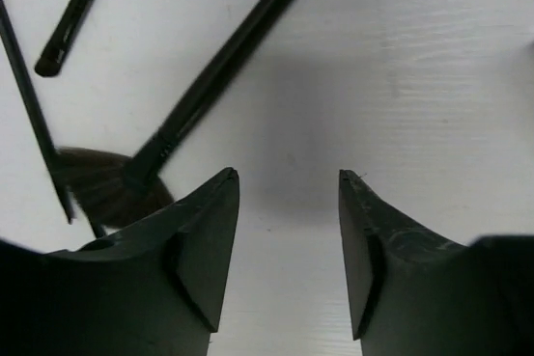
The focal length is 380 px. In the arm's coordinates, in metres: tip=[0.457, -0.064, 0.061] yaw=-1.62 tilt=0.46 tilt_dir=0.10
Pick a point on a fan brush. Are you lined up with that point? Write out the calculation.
Fan brush: at (217, 79)
Where the gripper would land: (299, 129)
Gap right in the picture ≈ -0.037 m
Gap up in the picture ≈ 0.027 m
Picture right, in the arm's axes = (cos(yaw), sin(yaw)) = (cos(-1.62), sin(-1.62)) = (-0.049, -0.999)
Picture up, in the arm's axes = (-sin(yaw), cos(yaw)) = (0.999, -0.049)
Move = gap right · picture right + gap up · picture up = -0.037 · (-0.049, -0.999) + 0.027 · (0.999, -0.049) = (0.029, 0.036) m
Goal = tip + move = (0.457, -0.064) + (0.029, 0.036) = (0.486, -0.028) m
Distance to move = √(0.029² + 0.036²) = 0.046 m
Lined up (within 0.02 m)? 0.046 ≥ 0.02, so no
